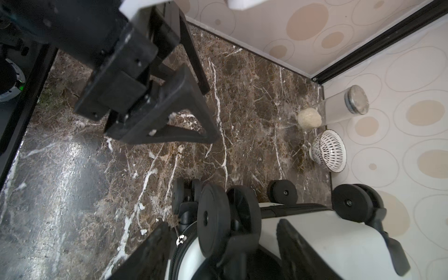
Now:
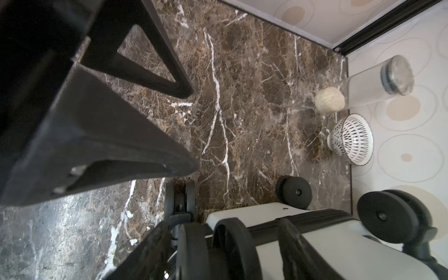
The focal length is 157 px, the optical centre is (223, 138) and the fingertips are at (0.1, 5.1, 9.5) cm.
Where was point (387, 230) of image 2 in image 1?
[353, 213]
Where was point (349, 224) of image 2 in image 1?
[326, 212]
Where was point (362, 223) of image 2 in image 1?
[335, 211]
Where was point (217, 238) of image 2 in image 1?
[231, 196]
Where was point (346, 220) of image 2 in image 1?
[323, 210]
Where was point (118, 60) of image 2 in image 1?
[161, 66]
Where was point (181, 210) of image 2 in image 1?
[189, 200]
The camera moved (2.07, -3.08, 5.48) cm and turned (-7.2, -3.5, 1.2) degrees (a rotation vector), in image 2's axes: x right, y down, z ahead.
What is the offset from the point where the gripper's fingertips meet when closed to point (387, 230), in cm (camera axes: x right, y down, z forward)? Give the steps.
Match in image 1: (353, 213)
Lens distortion: small
With the camera's turn undone = (353, 213) rotated by (7.2, 3.5, -1.2) degrees = (364, 191)
Shift in y = 191 - 230 = -39 px
Pixels from centre = 191 - 138 = 53 px
Depth = (focal length * move down - pixels from centre * move ahead) / shift = (157 * (-3.08) - 53 * 5.48) / (-39) = (-483.56 - 290.44) / (-39) = -774 / (-39) = 19.8 cm
Right of the camera ≈ 20.8 cm
Down from the camera ≈ 10.8 cm
From the fingertips = (right, down, depth) - fingertips = (20.8, 10.8, 19.8) - (0.1, 5.1, 9.5) = (20.7, 5.7, 10.3) cm
Between the fingers? no
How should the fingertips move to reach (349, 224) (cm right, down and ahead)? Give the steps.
Match in image 1: (326, 212)
Lens distortion: small
With the camera's turn undone = (326, 212) rotated by (7.2, 3.5, -1.2) degrees = (336, 189)
Shift in y = 189 - 224 = -35 px
Pixels from centre = 189 - 138 = 51 px
Depth = (focal length * move down - pixels from centre * move ahead) / shift = (157 * (-3.08) - 51 * 5.48) / (-35) = (-483.56 - 279.48) / (-35) = -763.04 / (-35) = 21.8 cm
Right of the camera ≈ 17.6 cm
Down from the camera ≈ 11.1 cm
From the fingertips = (right, down, depth) - fingertips = (17.6, 11.1, 21.8) - (0.1, 5.1, 9.5) = (17.5, 6.0, 12.3) cm
Between the fingers? no
